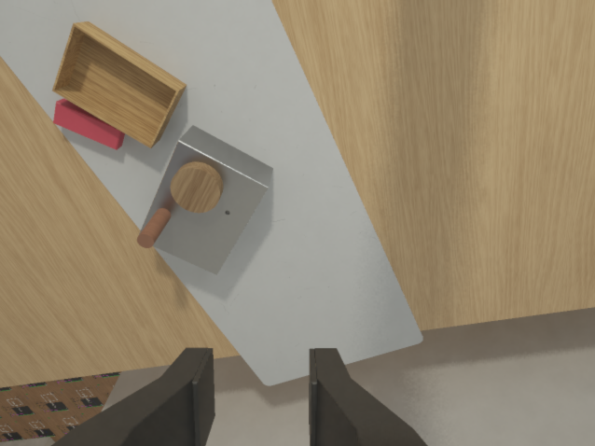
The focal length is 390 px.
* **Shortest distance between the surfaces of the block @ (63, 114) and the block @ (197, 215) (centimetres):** 5.1 cm
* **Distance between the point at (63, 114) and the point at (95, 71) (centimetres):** 4.8 cm
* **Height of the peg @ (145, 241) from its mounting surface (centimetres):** 4.4 cm
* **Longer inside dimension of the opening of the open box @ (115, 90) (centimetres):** 8.5 cm
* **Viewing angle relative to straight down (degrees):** 31 degrees
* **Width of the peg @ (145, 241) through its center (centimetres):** 1.4 cm
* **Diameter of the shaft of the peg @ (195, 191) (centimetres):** 4.2 cm
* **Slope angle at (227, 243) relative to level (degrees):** 0 degrees
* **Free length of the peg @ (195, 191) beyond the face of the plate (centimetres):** 1.4 cm
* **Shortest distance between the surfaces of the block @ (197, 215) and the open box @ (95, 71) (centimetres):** 2.0 cm
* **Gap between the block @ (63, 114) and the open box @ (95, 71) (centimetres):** 0.5 cm
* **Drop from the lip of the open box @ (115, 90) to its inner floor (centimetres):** 2.2 cm
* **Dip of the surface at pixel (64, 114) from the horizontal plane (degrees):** 0 degrees
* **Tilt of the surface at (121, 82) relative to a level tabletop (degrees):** 0 degrees
